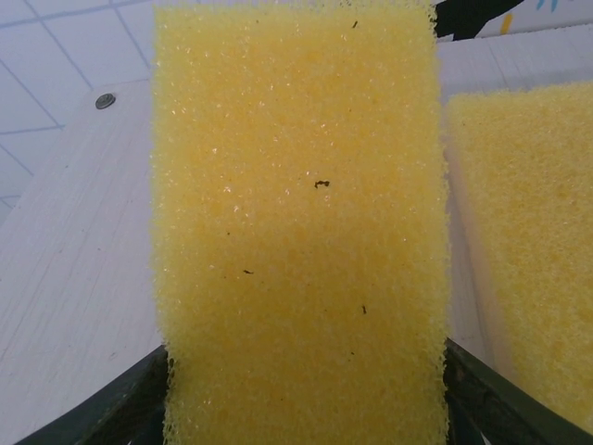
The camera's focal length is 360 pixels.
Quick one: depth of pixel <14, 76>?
approx. 0.310 m
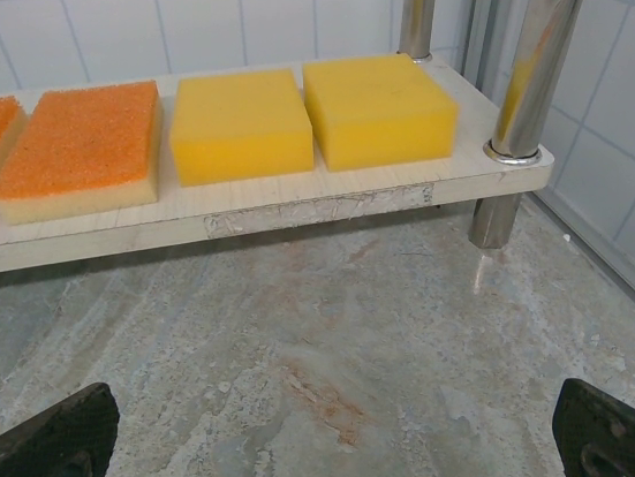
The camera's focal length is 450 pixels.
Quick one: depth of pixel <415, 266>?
approx. 0.278 m
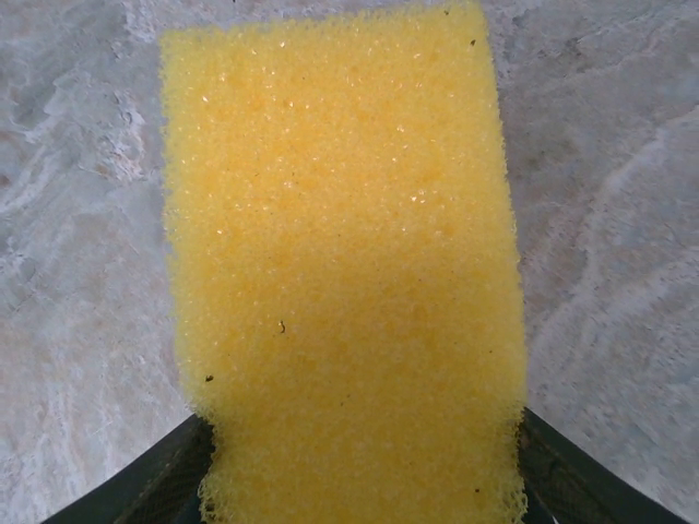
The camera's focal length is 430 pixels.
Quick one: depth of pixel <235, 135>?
approx. 0.084 m
